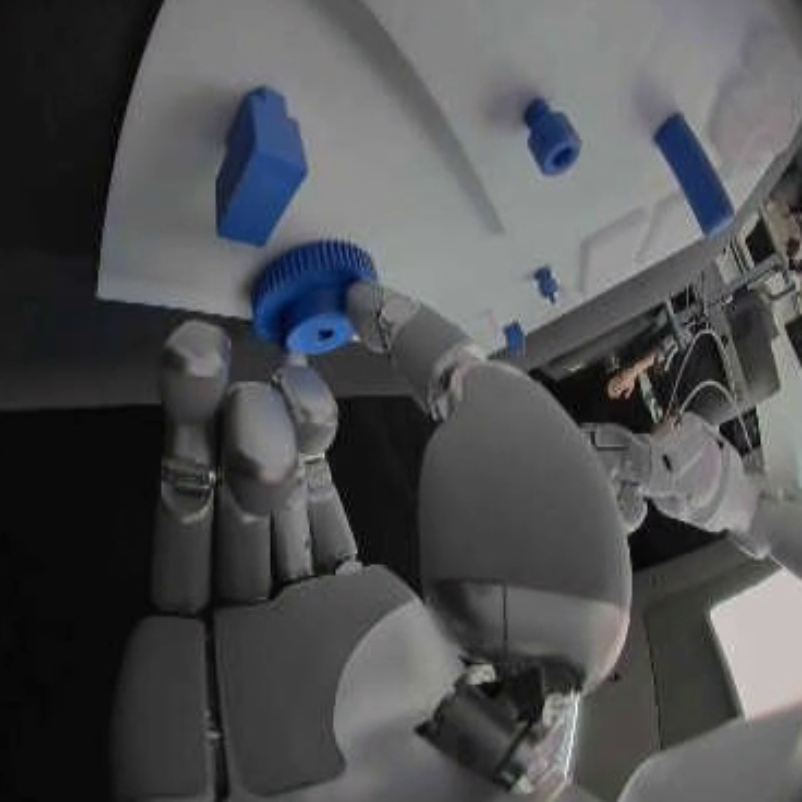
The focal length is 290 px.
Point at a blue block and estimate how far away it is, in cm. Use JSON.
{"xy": [262, 166], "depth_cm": 4.7}
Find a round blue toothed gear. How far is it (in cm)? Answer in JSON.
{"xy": [299, 301], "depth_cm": 11.5}
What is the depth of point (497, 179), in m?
0.09
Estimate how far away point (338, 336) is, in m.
0.13
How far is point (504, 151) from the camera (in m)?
0.07
